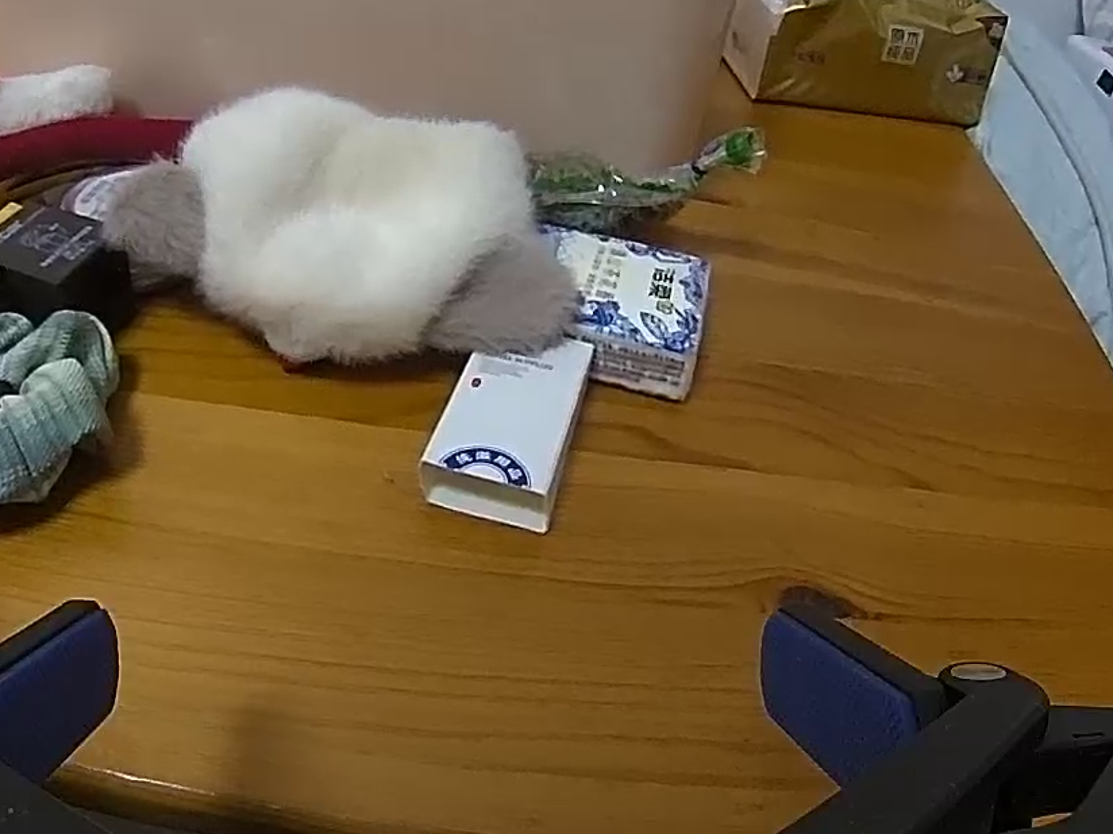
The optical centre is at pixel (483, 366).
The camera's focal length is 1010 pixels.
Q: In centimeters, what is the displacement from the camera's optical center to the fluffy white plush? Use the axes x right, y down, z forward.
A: (-2.4, -4.0, 26.5)
